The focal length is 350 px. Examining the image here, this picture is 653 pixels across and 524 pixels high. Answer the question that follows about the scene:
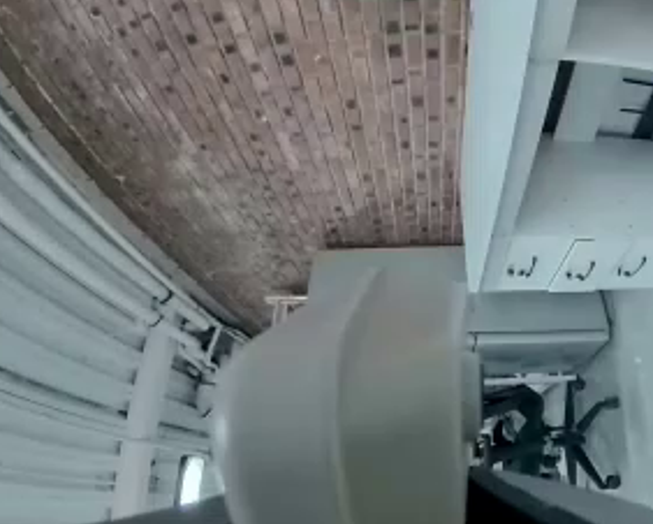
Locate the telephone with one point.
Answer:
[350, 478]

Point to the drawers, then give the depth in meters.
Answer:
[584, 265], 0.878 meters

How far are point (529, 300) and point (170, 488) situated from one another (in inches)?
111.51

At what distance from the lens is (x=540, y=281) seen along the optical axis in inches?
39.78

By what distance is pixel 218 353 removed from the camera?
2818 millimetres

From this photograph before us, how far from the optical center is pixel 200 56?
44.62 inches

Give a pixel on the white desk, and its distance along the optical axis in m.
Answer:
(517,40), 0.456 m

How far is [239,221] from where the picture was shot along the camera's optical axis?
1868 millimetres

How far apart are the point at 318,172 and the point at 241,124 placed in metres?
0.366

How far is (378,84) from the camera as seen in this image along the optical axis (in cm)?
112.9

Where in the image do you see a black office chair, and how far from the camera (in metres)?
(573, 432), 1.284 metres

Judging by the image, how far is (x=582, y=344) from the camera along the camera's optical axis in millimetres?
1256

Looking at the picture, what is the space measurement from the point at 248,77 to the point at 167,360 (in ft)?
6.407

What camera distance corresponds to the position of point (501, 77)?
0.576m

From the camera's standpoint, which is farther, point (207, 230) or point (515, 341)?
point (207, 230)

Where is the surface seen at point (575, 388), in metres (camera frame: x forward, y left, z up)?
(1.510, -1.334, -0.676)

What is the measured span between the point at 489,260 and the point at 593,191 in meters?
0.396

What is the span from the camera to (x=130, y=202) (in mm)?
1838

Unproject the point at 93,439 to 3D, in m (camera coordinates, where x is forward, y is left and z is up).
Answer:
(1.910, 1.492, -1.025)

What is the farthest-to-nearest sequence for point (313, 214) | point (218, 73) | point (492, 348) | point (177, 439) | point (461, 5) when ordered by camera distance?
point (177, 439)
point (313, 214)
point (492, 348)
point (218, 73)
point (461, 5)

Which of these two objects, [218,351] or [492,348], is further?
[218,351]
